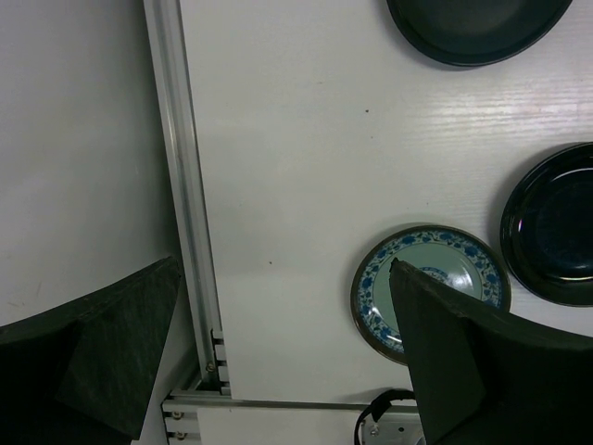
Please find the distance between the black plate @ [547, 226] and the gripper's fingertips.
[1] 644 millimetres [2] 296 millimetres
2

